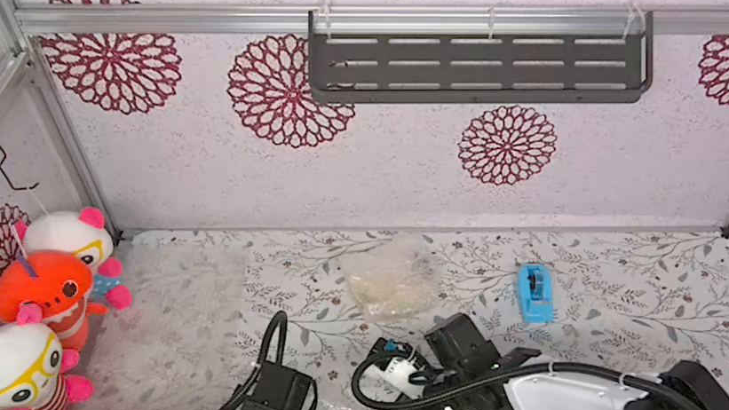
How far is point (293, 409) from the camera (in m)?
0.774
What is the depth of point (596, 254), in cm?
121.2
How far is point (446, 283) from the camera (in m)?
1.169
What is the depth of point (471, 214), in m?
1.269
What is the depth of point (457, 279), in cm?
117.5
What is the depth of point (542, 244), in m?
1.233
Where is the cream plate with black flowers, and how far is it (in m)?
(389, 276), 1.117 m
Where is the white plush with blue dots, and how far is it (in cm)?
(83, 234), 95.9 cm
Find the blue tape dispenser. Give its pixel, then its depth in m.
(536, 284), 1.107 m
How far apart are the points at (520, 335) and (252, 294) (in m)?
0.466
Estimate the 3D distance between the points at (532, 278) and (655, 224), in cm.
34.0
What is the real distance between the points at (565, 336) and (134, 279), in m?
0.755
